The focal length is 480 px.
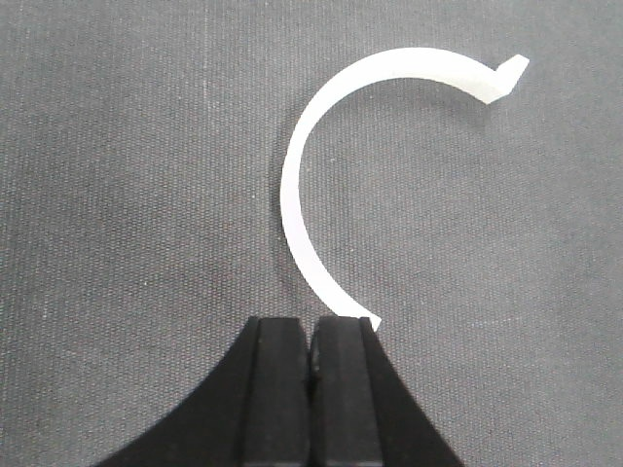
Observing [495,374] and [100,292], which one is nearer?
[100,292]

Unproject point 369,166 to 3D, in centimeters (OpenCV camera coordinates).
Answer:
(3.9, -2.5, 27.0)

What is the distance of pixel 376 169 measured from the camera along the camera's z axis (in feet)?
0.886

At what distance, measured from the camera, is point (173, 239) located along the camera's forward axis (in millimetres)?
246

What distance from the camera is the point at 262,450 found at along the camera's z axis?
68 mm

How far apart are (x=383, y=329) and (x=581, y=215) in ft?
0.462

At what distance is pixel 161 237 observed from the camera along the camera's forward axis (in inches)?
9.67

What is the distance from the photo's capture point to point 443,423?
25.4cm

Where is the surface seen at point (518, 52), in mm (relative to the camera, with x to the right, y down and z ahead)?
(134, -99, 296)

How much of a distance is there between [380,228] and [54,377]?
0.179m

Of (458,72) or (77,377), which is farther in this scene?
(458,72)

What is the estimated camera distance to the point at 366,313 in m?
0.233

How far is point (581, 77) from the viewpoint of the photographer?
0.302m

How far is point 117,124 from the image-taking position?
9.88 inches

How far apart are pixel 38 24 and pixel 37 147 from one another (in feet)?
0.219

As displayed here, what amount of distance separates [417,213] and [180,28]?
0.167 meters

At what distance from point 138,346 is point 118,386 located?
0.020 m

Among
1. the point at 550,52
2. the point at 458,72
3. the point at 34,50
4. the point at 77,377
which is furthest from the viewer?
the point at 550,52

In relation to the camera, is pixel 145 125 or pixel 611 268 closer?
pixel 145 125

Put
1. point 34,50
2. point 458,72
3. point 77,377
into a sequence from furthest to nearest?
point 458,72 > point 34,50 > point 77,377

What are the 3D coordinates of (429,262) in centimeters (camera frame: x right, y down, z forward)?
(7.2, 2.8, 26.7)

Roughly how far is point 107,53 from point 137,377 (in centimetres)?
16.8

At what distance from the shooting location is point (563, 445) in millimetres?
263
